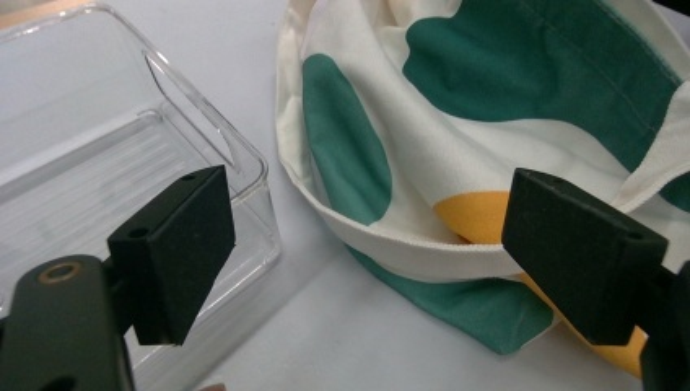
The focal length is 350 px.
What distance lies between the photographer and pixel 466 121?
23.2 cm

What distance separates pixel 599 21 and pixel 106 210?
0.288 m

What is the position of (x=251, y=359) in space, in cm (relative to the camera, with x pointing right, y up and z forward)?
(-4.6, -8.0, 17.2)

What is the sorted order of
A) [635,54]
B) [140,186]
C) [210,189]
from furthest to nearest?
1. [140,186]
2. [635,54]
3. [210,189]

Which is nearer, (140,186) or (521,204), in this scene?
(521,204)

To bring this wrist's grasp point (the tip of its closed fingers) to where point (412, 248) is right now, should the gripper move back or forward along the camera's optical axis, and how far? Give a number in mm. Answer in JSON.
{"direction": "forward", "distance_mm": 36}

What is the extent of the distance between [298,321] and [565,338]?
5.53 inches

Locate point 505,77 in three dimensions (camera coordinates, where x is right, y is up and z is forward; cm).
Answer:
(10.2, 7.5, 22.4)

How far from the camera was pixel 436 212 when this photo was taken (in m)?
0.170

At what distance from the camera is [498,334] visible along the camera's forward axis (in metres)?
0.174

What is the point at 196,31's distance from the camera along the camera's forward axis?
0.313 meters

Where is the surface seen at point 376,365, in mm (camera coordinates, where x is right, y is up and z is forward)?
(16, -84, 174)

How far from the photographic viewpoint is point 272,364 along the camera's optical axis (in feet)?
0.561

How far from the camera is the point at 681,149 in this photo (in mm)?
150

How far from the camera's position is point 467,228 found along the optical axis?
0.158m

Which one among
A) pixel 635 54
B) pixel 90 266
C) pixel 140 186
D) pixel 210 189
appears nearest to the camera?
pixel 90 266

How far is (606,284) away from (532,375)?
136mm

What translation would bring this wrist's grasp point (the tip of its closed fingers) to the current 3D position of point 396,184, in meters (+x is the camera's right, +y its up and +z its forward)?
(0.017, 0.008, 0.074)

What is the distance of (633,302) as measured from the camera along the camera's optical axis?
69mm

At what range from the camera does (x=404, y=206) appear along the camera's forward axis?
0.186 m

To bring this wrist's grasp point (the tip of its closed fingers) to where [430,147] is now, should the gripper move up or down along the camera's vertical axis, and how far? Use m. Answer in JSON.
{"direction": "up", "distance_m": 0.024}

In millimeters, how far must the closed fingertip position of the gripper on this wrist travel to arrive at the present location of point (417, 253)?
49

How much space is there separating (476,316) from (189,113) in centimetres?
23.1

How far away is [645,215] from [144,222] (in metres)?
0.206

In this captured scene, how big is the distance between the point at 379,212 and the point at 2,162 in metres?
0.244

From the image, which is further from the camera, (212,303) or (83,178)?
(83,178)

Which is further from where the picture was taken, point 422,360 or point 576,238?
point 422,360
